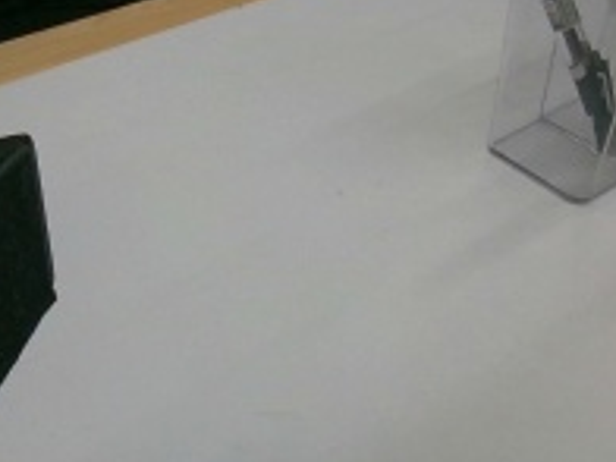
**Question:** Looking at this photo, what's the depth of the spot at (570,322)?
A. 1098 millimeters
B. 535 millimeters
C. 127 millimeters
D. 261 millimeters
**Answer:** D. 261 millimeters

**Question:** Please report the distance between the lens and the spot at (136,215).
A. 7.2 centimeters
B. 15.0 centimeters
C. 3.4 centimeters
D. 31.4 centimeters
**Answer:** D. 31.4 centimeters

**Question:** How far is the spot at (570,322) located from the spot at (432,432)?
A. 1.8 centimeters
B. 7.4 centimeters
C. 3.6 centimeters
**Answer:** B. 7.4 centimeters

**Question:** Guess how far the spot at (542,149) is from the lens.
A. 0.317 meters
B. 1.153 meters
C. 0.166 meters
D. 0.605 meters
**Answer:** A. 0.317 meters

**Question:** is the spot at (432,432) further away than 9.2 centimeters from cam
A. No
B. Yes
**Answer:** B. Yes

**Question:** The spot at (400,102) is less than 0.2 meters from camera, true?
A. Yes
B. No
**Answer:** B. No

